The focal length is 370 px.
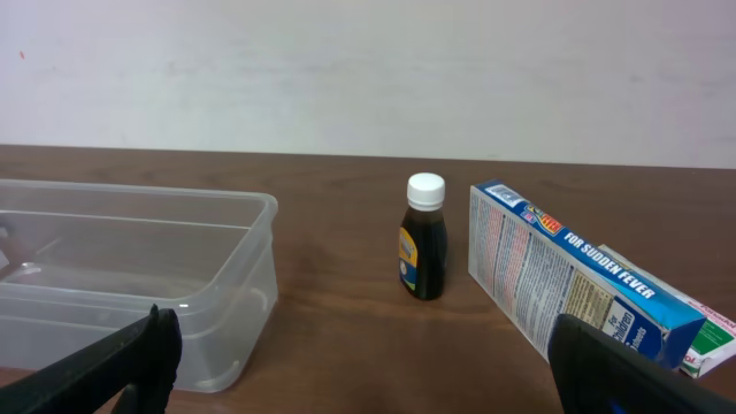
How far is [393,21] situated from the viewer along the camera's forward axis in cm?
52.0

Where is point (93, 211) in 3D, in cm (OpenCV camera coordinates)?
(-25.7, 0.5, 35.0)

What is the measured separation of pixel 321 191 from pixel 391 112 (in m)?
0.174

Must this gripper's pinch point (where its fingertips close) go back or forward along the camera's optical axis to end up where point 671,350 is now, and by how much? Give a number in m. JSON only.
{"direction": "forward", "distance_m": 0.088}

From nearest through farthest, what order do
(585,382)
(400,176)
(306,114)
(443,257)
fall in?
1. (585,382)
2. (443,257)
3. (400,176)
4. (306,114)

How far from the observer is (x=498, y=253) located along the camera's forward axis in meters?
0.303

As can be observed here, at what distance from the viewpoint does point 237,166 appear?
60.4cm

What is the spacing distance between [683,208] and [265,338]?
0.511m

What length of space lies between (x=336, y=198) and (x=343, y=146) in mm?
147

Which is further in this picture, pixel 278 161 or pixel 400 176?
pixel 278 161

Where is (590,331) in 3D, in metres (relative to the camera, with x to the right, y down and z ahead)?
(0.049, 0.028, 0.081)

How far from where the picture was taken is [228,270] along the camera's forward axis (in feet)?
0.791

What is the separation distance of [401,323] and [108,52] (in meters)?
0.639

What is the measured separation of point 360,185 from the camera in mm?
533

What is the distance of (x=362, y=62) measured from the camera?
0.551 metres

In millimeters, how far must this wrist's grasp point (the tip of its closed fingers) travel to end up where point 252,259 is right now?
199

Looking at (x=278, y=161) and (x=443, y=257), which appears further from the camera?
(x=278, y=161)

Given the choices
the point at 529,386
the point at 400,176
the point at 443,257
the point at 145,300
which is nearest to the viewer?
the point at 145,300

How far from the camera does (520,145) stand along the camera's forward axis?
22.92 inches

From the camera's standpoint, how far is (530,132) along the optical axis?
57.1 cm

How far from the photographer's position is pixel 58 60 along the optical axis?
24.62 inches

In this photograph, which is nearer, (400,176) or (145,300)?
(145,300)

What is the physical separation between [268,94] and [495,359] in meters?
0.499

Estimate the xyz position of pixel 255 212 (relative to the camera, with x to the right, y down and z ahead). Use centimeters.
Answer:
(-9.3, 0.6, 31.9)

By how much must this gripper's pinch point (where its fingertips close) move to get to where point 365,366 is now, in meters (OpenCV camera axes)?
(0.001, 0.087, 0.186)

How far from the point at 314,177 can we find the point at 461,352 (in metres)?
0.346

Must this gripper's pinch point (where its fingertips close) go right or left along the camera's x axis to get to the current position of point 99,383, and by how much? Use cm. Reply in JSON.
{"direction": "left", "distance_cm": 4.9}
